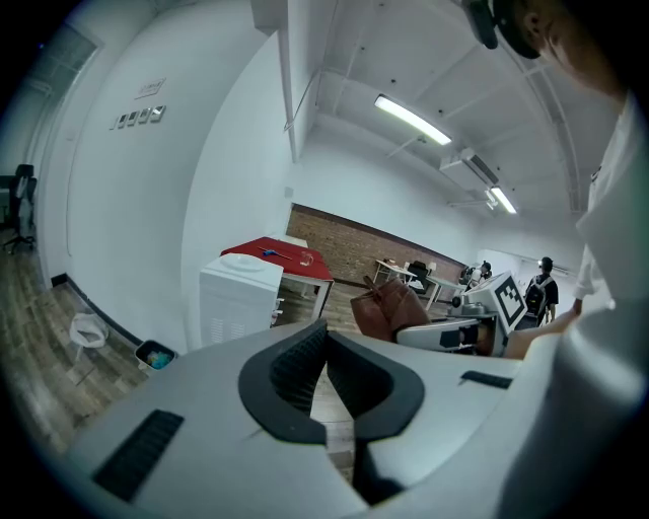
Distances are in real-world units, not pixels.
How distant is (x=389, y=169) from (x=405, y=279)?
7.538 ft

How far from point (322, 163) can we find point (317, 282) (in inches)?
99.56

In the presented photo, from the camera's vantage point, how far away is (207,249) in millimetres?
722

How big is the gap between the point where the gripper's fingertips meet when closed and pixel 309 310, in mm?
1912

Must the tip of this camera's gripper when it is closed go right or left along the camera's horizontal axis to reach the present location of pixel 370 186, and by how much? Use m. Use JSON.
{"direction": "right", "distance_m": 0.902}

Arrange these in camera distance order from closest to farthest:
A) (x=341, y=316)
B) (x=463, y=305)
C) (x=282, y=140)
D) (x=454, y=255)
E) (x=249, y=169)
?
(x=463, y=305), (x=249, y=169), (x=282, y=140), (x=341, y=316), (x=454, y=255)

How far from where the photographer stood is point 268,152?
117.5cm

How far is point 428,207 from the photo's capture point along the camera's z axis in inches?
124.63

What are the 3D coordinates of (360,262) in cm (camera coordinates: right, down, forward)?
(76.2, 13.3, 330.9)

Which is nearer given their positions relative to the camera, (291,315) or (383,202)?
(291,315)

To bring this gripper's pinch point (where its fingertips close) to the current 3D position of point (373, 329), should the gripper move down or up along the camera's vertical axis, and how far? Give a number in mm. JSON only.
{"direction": "down", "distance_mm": 31}

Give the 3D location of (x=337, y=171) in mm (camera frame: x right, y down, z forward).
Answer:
(221, -1629, 2739)

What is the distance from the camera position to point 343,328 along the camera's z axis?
1741mm

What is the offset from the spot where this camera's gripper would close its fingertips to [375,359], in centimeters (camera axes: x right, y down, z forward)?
(1.6, -0.3, -4.5)

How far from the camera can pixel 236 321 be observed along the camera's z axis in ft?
1.569

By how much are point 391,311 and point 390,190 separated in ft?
11.196

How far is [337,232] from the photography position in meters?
3.105

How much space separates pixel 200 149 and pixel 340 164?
2.764 meters

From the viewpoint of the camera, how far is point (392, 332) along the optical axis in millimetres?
153

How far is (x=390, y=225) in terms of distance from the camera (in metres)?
3.126

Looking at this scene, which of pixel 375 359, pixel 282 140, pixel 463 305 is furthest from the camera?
pixel 282 140

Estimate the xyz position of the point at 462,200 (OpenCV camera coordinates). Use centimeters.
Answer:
(366.2, -149.4, 314.7)

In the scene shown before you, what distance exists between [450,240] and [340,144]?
366.9cm

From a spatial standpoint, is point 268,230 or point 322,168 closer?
point 268,230

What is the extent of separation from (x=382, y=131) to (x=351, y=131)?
0.607 m

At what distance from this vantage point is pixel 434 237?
11.013 ft

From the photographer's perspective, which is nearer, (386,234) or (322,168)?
(322,168)
